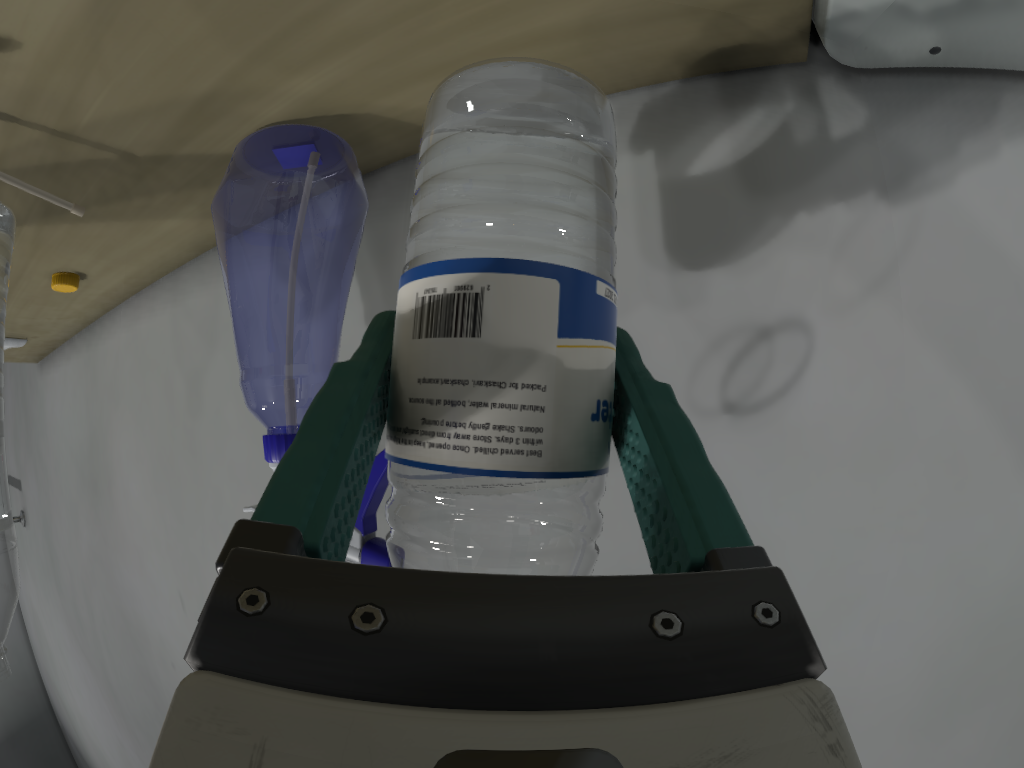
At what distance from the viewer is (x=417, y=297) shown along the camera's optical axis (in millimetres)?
120

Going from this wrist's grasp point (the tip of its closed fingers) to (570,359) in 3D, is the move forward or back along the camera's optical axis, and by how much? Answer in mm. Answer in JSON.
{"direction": "back", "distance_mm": 53}

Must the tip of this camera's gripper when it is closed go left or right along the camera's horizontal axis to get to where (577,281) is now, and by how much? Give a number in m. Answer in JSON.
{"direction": "right", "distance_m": 0.019}

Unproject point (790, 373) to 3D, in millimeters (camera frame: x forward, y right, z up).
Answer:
(193, 120, 5)

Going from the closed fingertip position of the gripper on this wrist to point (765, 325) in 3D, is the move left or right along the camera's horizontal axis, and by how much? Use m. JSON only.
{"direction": "right", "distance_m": 0.114}

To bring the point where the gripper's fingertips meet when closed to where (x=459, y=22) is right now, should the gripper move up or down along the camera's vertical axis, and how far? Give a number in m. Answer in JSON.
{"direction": "up", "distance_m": 0.132}

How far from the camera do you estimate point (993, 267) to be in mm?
148

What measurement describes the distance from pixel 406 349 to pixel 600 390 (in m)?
0.05

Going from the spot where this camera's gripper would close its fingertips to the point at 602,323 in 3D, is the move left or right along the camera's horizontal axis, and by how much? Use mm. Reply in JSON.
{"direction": "right", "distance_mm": 26}

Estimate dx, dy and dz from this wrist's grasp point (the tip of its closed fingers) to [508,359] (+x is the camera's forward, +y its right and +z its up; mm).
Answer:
(-57, 3, -9)

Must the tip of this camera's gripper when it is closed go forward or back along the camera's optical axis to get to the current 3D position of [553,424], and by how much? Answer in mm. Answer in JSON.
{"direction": "back", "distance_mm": 55}

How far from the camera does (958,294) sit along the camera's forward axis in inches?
6.19

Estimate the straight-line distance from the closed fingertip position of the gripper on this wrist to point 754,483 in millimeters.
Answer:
129

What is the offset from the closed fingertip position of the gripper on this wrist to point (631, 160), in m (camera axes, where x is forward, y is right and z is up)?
(0.056, 0.062, 0.095)

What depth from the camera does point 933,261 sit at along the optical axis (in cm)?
16.3

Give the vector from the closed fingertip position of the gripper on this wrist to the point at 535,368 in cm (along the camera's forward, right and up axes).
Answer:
(-5.6, 0.9, -1.1)

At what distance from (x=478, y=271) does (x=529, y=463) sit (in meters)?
0.04

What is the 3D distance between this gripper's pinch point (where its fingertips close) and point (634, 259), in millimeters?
93

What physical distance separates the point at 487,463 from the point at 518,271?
0.04m

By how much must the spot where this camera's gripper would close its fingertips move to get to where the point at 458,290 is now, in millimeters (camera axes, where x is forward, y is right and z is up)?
(-54, -9, 7)
